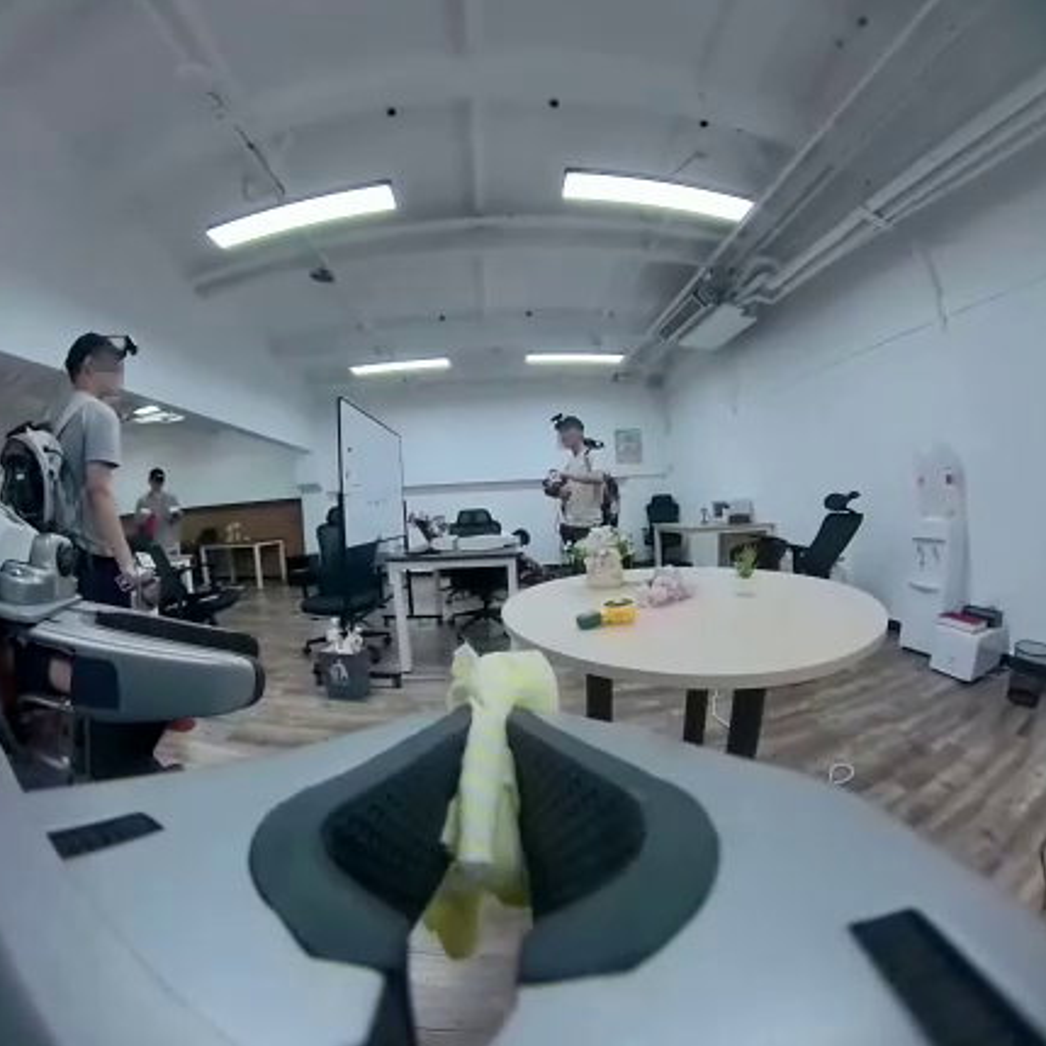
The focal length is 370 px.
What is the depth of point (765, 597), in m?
0.84
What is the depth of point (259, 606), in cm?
413.1
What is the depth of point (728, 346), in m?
3.88
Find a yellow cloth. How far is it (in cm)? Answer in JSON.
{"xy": [480, 833], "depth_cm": 8.0}
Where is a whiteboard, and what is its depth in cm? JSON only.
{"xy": [368, 448], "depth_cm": 249.8}
